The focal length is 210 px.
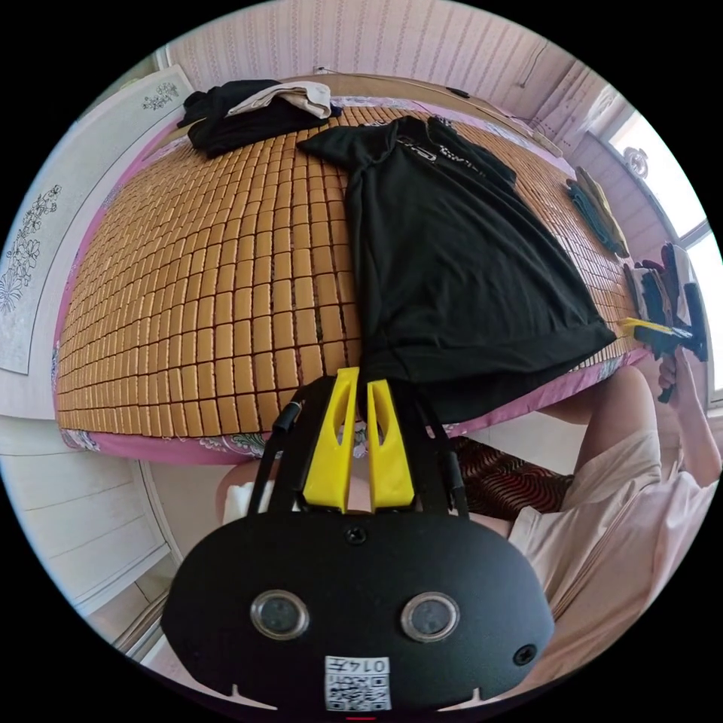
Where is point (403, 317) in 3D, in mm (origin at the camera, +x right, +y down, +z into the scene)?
(41, -55, 224)

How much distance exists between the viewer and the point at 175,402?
19.6 cm

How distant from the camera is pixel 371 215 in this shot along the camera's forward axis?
0.779 ft

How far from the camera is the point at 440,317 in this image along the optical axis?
0.229 meters

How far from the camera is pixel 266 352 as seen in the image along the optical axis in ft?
0.706

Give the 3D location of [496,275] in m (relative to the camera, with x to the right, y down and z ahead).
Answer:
(0.183, -0.129, 0.245)

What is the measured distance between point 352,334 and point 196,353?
0.190 meters

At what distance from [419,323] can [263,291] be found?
0.183m

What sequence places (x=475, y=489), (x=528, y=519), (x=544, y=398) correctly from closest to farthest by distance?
(x=528, y=519) → (x=544, y=398) → (x=475, y=489)

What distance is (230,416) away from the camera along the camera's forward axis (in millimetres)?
202

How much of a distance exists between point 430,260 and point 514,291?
131mm

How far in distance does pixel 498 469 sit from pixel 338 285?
528 millimetres

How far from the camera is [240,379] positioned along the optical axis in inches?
8.17

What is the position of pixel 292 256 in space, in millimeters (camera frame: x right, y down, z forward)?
(-89, -137, 230)

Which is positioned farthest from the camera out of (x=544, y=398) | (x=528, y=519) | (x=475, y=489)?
(x=475, y=489)

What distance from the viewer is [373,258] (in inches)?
8.93

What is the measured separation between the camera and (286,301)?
22.2 cm

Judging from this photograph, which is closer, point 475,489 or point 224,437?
point 224,437

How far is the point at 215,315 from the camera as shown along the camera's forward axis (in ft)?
0.711

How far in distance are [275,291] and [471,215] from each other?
313 millimetres

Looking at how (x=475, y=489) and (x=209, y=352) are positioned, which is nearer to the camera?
(x=209, y=352)

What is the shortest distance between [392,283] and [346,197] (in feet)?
0.527

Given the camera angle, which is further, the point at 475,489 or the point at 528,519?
the point at 475,489
